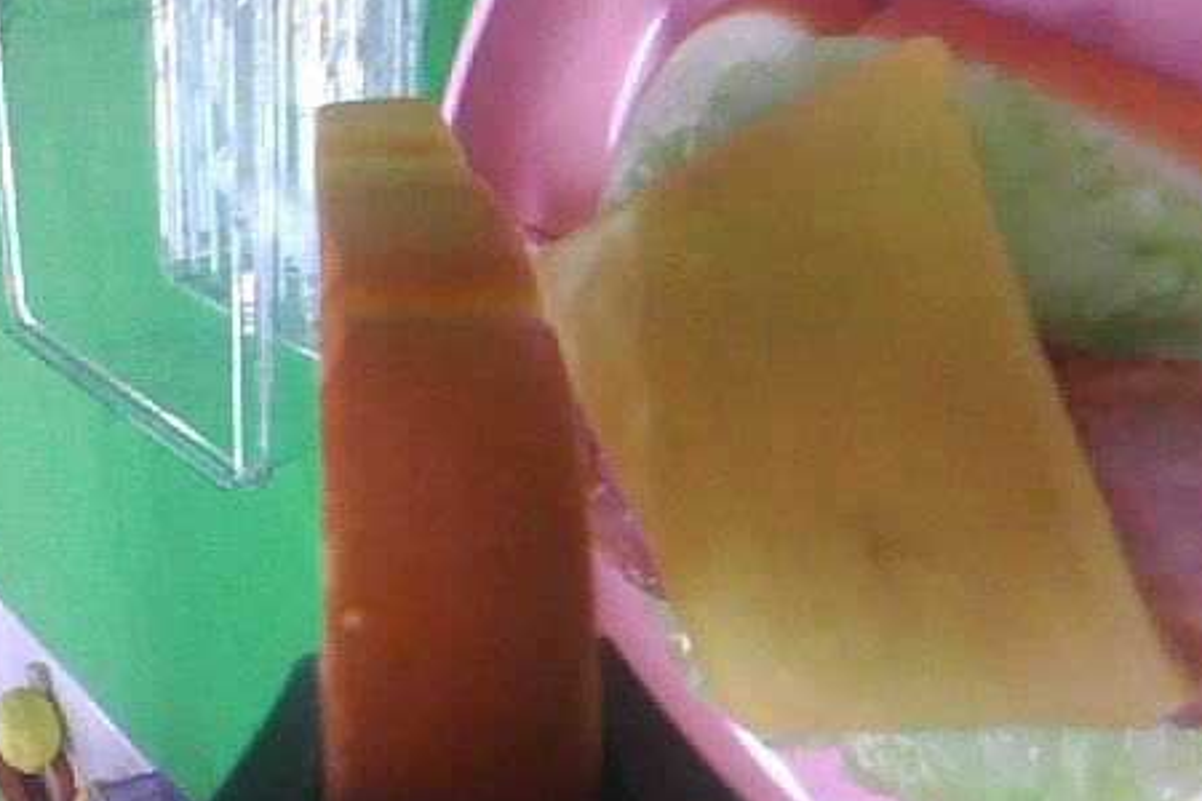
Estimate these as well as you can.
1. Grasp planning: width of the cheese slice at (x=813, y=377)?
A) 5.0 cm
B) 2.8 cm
A
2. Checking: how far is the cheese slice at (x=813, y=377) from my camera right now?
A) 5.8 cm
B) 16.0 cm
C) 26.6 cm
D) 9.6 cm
B
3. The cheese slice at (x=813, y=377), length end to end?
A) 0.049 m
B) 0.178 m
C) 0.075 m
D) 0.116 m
C
